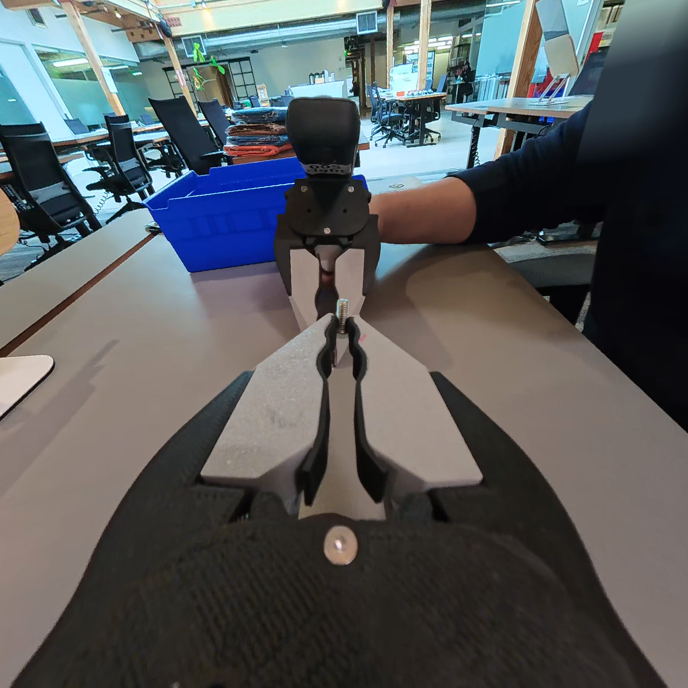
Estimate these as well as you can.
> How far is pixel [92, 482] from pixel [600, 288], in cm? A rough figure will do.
about 49 centimeters
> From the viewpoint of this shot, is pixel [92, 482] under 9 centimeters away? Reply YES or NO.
NO
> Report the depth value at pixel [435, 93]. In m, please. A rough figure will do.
about 4.75 meters
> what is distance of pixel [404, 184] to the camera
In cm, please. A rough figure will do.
about 70 centimeters
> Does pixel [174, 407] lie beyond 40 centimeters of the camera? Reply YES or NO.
NO
